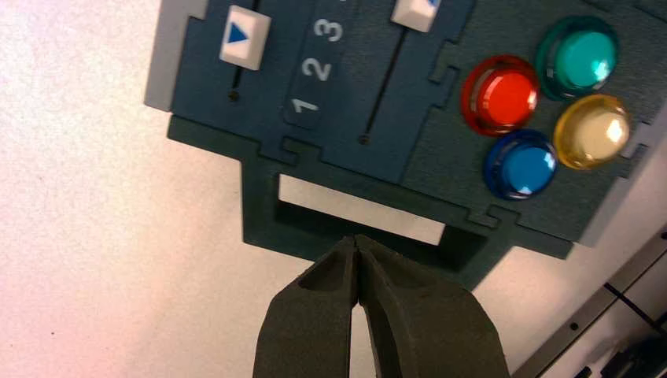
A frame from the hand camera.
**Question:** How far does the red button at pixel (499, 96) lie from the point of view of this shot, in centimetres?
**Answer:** 13.9 cm

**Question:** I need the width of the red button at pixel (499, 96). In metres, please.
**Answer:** 0.030 m

